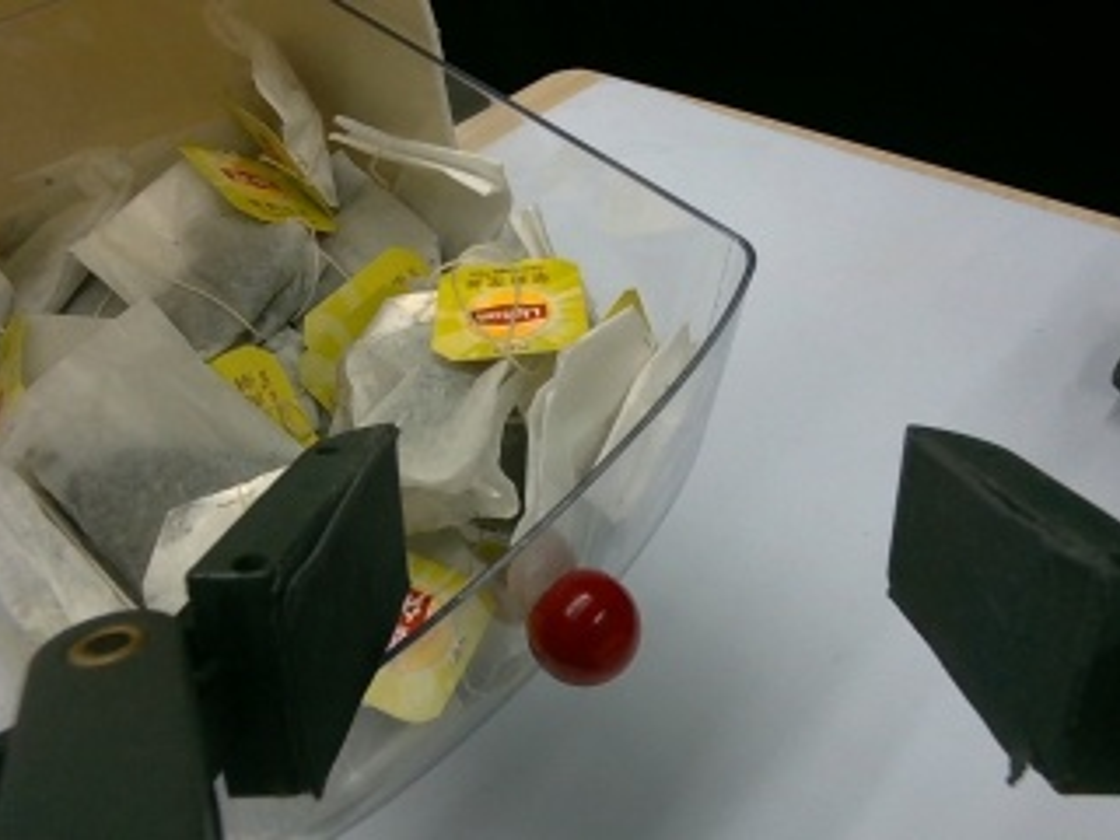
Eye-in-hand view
In the real world, how wide is the red knob, in metres? Use a full sentence.
Answer: The width across the red knob works out to 0.017 m.
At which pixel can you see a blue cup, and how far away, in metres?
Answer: I can't find the blue cup in this picture.
